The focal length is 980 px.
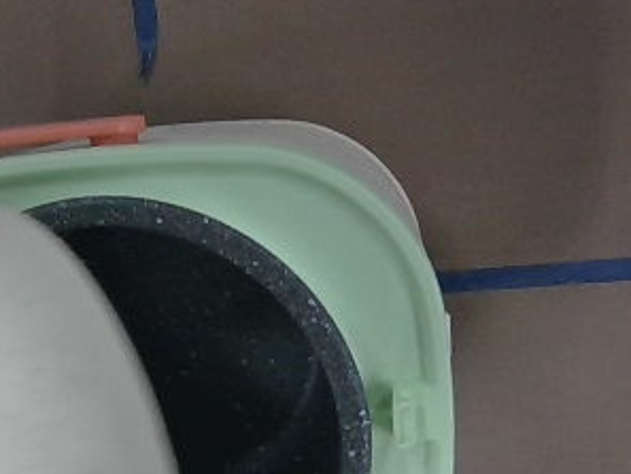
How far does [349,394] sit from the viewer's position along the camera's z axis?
26.7 centimetres

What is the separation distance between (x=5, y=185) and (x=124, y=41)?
0.520 ft

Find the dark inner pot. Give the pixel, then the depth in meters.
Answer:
[234, 421], 0.368 meters

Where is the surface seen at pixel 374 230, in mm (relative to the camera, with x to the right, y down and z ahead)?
(16, -2, 261)

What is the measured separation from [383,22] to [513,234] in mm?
105

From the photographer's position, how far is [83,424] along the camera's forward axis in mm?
221

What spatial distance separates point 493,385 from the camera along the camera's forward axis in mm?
438

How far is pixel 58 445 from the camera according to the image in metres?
0.219

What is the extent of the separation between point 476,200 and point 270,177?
0.181 m

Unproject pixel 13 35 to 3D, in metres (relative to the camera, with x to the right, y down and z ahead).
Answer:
(-0.130, -0.087, 0.424)

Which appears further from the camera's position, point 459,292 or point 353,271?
point 459,292

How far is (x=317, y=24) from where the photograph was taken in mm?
412

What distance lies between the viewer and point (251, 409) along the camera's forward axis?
1.198 ft

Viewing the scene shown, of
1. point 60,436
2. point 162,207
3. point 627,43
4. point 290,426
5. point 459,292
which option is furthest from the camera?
point 459,292

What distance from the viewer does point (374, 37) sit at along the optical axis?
1.350 ft

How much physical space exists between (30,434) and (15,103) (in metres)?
0.244

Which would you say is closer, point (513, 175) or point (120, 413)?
point (120, 413)

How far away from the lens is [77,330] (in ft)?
0.748
